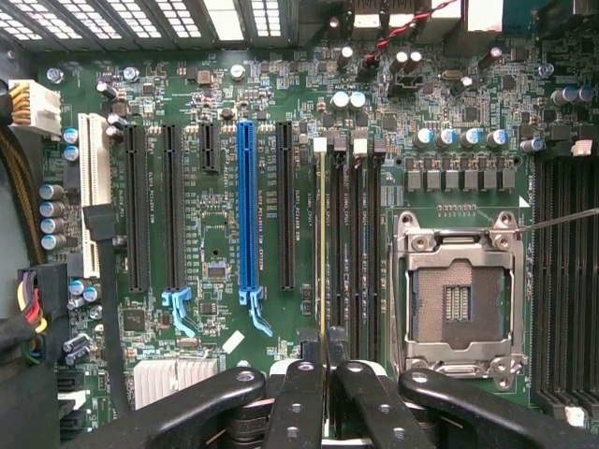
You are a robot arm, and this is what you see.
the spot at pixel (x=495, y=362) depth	20.5 centimeters
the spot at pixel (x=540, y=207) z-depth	20.5 centimeters
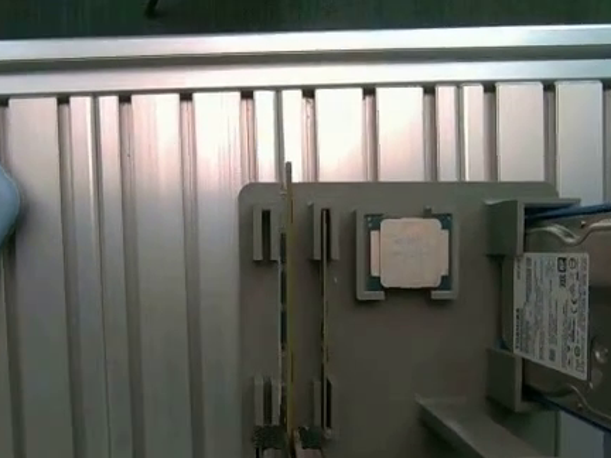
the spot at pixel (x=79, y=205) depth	35.4 centimeters
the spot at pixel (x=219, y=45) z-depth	36.9 centimeters
